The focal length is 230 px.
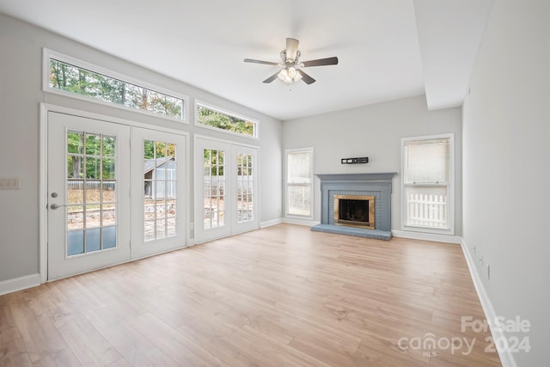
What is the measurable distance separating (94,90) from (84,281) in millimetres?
2487

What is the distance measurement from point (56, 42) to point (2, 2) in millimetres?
519

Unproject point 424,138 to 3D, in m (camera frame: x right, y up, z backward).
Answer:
(3.03, 0.91, -4.73)

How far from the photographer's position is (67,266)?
291 cm

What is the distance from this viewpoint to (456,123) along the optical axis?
447 centimetres

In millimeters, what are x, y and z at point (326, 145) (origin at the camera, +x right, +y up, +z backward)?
(1331, 968, -5969)

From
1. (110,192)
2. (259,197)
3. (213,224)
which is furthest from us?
(259,197)

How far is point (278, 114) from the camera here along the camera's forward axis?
6.17 meters

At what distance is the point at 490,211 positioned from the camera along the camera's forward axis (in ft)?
6.54

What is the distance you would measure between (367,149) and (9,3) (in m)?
5.76

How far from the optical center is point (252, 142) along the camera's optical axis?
572 cm

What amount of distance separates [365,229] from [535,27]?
15.1 feet

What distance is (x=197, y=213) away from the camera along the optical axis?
14.6 feet

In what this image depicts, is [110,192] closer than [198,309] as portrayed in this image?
No

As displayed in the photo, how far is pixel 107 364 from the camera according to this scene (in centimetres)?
152

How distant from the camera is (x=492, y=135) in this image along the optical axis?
1.90m

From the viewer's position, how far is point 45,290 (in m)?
2.56

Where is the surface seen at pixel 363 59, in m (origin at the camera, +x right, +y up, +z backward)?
(1.27, 1.79, -3.37)

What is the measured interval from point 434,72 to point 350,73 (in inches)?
46.1

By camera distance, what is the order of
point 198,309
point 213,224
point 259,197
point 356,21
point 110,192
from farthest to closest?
point 259,197 → point 213,224 → point 110,192 → point 356,21 → point 198,309

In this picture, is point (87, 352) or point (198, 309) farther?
point (198, 309)

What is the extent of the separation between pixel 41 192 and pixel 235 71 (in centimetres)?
300

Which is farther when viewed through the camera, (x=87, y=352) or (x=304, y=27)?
(x=304, y=27)
